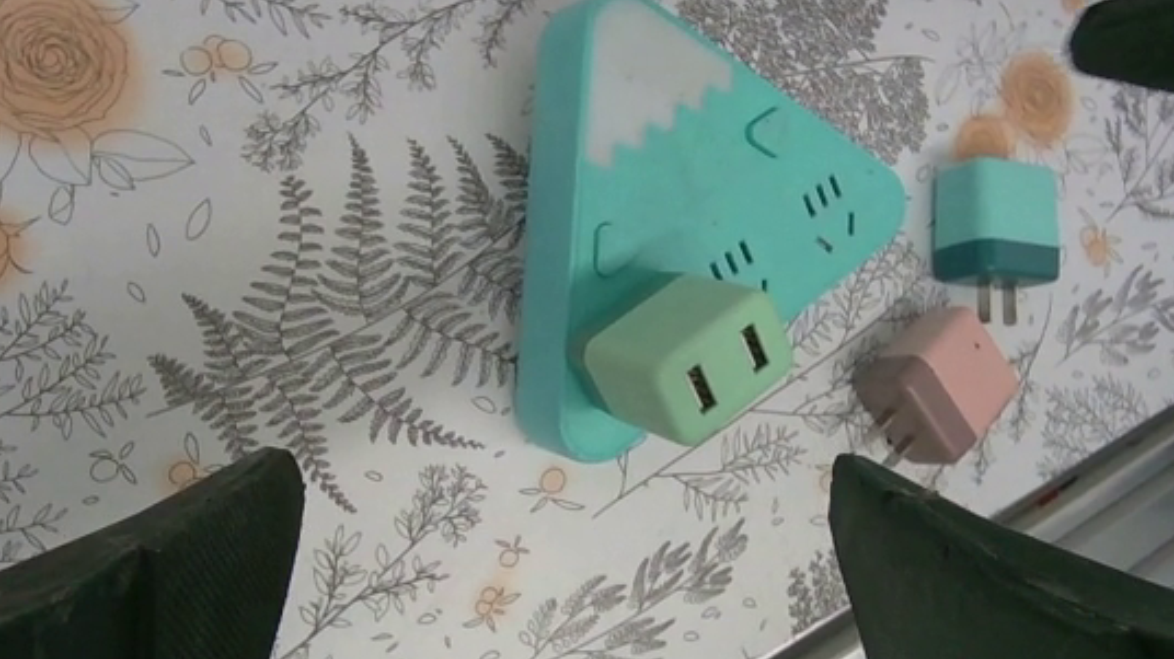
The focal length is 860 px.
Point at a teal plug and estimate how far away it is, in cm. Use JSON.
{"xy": [993, 204], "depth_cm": 31.3}
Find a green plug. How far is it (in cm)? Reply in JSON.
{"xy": [697, 353], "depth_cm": 20.5}
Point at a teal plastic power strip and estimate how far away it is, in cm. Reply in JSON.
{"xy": [677, 163], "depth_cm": 25.1}
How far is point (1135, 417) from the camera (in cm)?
37.1
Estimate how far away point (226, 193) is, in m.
0.247
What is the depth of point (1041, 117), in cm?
36.1
